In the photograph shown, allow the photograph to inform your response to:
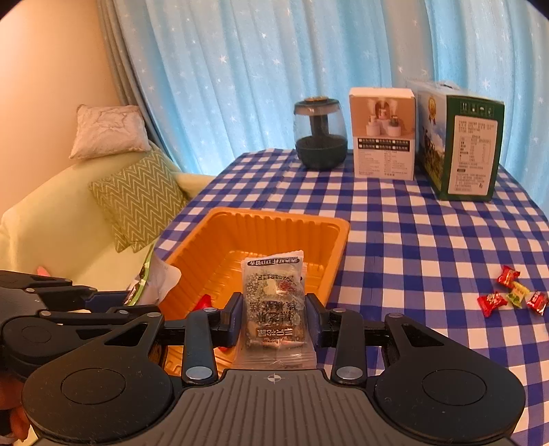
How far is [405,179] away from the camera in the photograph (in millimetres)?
487

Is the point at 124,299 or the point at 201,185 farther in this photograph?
the point at 201,185

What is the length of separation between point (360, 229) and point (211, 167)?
3.489ft

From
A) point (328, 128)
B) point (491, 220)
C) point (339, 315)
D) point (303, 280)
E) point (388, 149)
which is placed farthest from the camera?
point (328, 128)

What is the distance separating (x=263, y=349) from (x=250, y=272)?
0.151 feet

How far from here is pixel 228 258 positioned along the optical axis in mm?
398

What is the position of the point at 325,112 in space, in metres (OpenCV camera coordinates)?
(0.112, -0.275, 0.511)

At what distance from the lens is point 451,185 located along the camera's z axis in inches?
15.09

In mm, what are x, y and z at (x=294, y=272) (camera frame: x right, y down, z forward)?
(11, 20, 146)

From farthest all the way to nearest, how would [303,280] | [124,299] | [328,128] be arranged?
[328,128] > [124,299] > [303,280]

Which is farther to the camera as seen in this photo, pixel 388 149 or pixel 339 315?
pixel 388 149

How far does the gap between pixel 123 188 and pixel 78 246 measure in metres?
0.37

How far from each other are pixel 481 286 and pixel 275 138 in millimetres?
891

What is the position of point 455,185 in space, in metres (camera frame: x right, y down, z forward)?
(0.333, -0.095, 0.381)

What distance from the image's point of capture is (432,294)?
274 millimetres

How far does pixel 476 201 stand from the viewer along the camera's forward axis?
14.99 inches

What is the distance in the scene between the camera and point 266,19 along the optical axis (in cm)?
62.4

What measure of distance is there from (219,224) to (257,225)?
63mm

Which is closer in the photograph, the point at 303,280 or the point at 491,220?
the point at 303,280

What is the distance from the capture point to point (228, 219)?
0.39 metres

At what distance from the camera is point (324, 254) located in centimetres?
34.3

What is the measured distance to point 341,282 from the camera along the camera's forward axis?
0.32 meters

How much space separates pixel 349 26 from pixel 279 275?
0.81m
